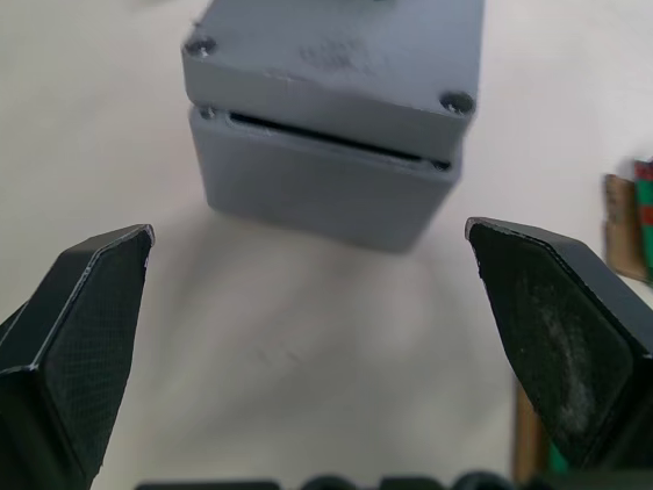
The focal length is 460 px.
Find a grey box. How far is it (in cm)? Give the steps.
Position in the image: (295, 49)
Edge pixels: (212, 1), (479, 59)
Apparent size = √((479 − 212)² + (59 − 1)²) = 273 px
Real size ≈ 7.1 cm
Distance = focal length × real size / apparent size = 460 × 7.1 / 273 = 12.0 cm
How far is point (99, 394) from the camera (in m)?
0.07
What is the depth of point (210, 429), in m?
0.12
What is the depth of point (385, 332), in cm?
13.5
